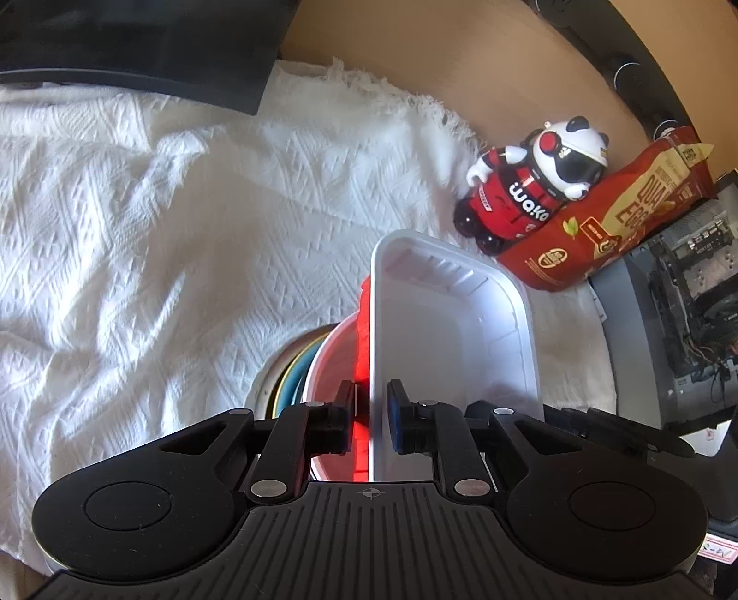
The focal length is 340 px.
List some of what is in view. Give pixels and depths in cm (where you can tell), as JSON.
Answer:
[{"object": "open computer case", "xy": [678, 314]}, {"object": "white rectangular plastic tray", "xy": [452, 323]}, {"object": "red snack bag", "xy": [613, 213], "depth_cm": 34.6}]

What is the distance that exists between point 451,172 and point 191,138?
335 mm

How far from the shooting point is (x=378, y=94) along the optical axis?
1.149 feet

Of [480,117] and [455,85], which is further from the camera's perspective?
[480,117]

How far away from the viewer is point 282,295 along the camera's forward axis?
31.8cm

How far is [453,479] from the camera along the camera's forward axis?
63mm

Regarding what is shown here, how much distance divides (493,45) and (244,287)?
394mm

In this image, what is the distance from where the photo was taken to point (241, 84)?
0.812ft

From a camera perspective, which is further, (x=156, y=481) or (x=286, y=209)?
(x=286, y=209)

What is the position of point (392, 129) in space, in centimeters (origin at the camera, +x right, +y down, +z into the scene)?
(2.6, -21.5, 38.5)

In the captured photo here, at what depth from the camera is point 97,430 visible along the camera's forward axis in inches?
7.37

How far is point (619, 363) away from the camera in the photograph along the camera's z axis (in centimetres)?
48.8

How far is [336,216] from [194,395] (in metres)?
0.239

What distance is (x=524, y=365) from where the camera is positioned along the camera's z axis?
7.36 inches

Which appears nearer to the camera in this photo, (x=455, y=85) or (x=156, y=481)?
(x=156, y=481)

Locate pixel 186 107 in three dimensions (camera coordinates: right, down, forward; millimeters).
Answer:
(-175, -186, 253)

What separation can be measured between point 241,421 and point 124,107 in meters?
0.315

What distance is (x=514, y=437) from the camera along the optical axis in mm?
76
